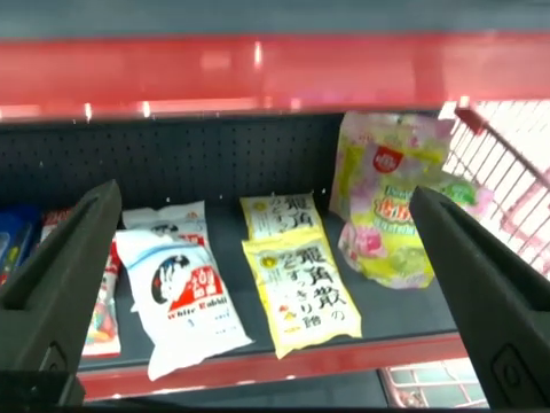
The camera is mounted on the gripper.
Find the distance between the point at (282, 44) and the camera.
189 mm
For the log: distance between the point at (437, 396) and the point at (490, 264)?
773 mm
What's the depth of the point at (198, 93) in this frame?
189 mm
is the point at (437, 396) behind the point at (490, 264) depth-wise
Yes
